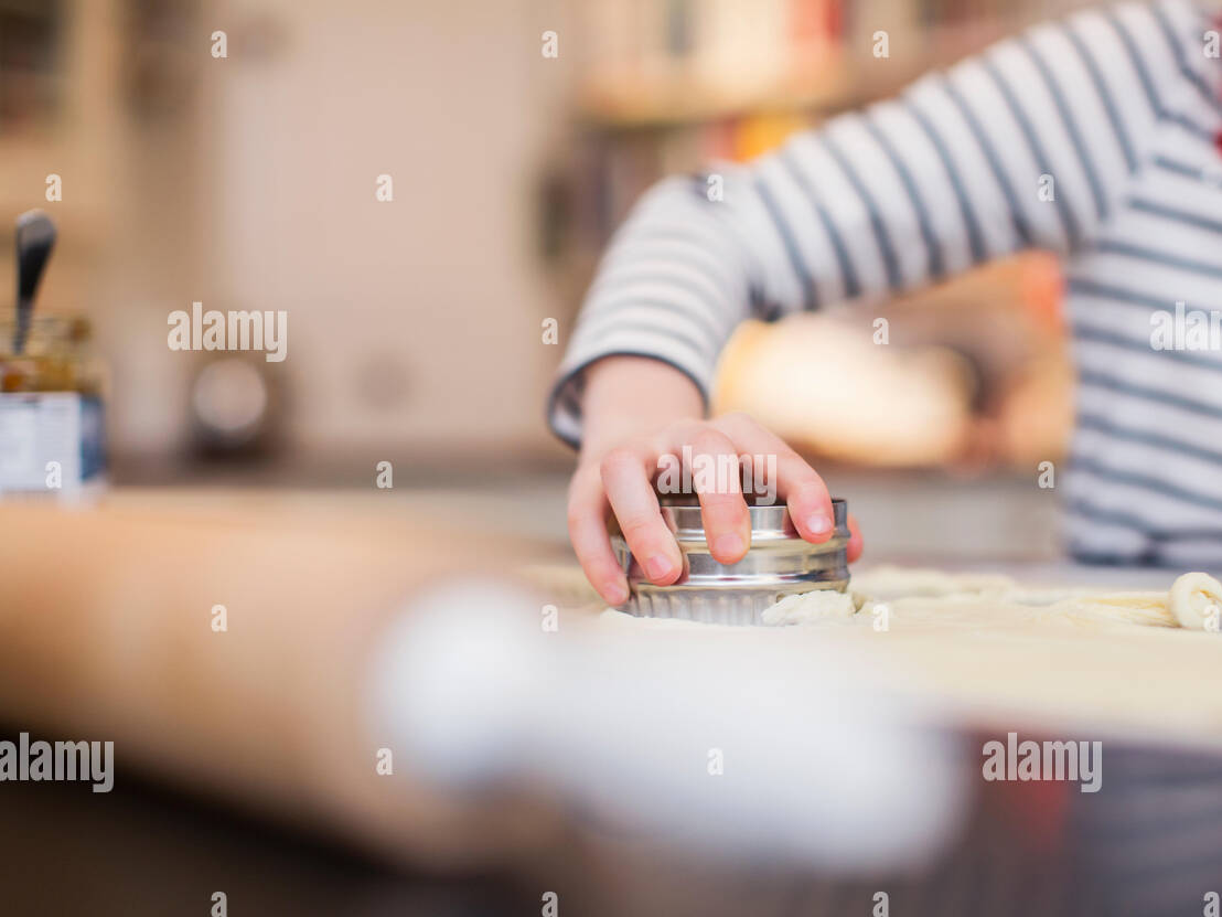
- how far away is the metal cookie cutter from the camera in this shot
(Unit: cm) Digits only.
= 55.0
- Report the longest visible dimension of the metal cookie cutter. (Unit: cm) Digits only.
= 6.3
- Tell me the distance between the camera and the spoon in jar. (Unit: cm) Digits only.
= 85.9
